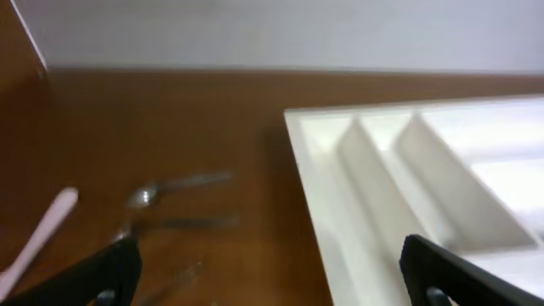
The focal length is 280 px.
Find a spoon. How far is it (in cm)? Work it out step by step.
Location: (144, 196)
Edges: (127, 202), (210, 174)
Apparent span = √((210 − 127)² + (202 − 174)²) = 88 px
Physical span ≈ 9.7 cm
Depth = focal length × physical span / apparent span = 280 × 9.7 / 88 = 30.9 cm
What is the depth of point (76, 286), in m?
0.07
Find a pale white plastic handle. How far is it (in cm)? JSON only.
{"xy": [65, 201], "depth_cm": 30.4}
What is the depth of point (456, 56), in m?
0.56
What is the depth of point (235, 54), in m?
0.59
